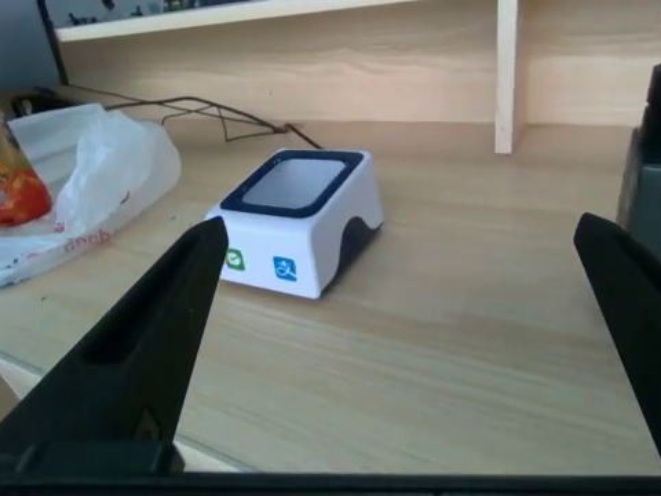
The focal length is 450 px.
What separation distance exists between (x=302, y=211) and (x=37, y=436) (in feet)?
0.80

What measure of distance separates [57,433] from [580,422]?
210mm

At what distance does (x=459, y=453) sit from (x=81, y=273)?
1.180 ft

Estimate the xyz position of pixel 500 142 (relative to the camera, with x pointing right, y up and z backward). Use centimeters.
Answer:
(17.8, 11.0, -45.2)

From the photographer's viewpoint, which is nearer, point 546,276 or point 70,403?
point 70,403

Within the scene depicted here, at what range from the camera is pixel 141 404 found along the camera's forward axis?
7.8 centimetres

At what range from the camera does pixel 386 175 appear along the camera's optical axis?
460 millimetres

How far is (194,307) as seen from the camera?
0.10 m

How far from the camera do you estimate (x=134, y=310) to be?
0.09 metres

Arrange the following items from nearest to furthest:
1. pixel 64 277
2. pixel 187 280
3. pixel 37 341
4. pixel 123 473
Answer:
pixel 123 473 < pixel 187 280 < pixel 37 341 < pixel 64 277

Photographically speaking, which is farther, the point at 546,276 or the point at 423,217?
the point at 423,217

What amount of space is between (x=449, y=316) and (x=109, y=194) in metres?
0.35

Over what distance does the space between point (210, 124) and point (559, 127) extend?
544mm

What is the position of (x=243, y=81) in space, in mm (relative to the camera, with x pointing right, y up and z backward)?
(-136, 261, -719)

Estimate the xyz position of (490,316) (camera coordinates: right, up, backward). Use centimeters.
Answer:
(9.7, -4.2, -26.3)

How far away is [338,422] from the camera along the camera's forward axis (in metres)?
0.23

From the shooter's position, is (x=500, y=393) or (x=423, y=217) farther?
(x=423, y=217)

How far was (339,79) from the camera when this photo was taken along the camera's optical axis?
2.061 feet

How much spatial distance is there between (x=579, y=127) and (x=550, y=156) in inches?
3.10

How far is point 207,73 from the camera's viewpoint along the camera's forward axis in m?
0.75

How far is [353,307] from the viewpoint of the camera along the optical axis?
298mm

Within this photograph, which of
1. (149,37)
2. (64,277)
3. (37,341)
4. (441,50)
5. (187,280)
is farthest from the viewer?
(149,37)

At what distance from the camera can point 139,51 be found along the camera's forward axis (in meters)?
0.80
